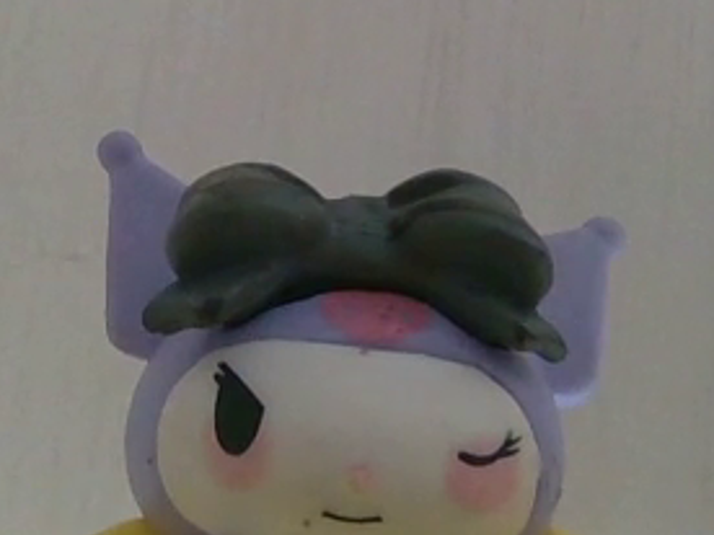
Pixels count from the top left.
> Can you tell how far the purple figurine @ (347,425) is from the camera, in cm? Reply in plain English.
Along the camera's viewing axis, the purple figurine @ (347,425) is 7.5 cm out.
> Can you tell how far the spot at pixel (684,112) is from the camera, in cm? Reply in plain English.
Along the camera's viewing axis, the spot at pixel (684,112) is 14.1 cm out.
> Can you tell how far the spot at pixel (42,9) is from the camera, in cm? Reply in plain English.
Along the camera's viewing axis, the spot at pixel (42,9) is 13.9 cm out.
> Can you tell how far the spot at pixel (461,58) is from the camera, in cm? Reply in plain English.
Along the camera's viewing axis, the spot at pixel (461,58) is 14.1 cm out.
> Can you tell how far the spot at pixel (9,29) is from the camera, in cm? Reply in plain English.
Along the camera's viewing axis, the spot at pixel (9,29) is 13.9 cm out.
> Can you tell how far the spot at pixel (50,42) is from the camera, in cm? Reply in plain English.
Along the camera's viewing axis, the spot at pixel (50,42) is 13.9 cm out.
